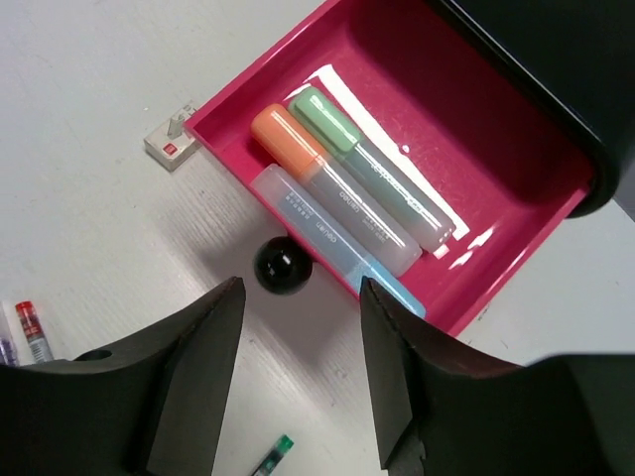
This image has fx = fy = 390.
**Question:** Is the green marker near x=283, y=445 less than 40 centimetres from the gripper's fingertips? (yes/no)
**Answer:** yes

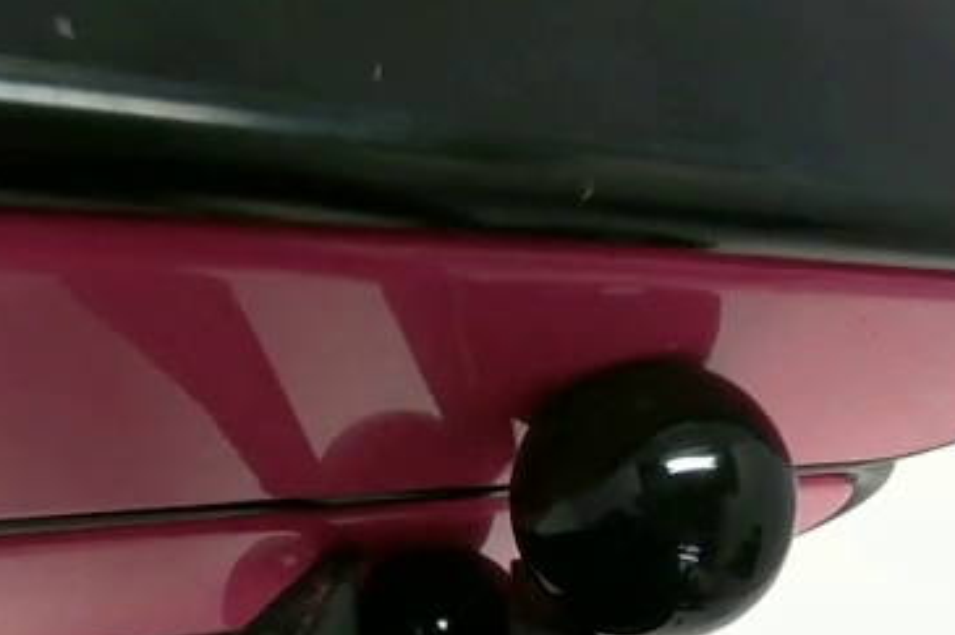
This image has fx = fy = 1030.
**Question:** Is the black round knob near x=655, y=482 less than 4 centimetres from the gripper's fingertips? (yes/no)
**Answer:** no

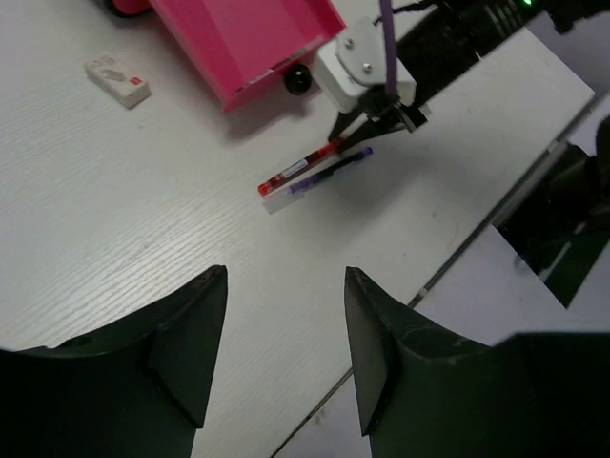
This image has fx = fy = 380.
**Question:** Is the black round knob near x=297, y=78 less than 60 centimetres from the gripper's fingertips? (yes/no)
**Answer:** yes

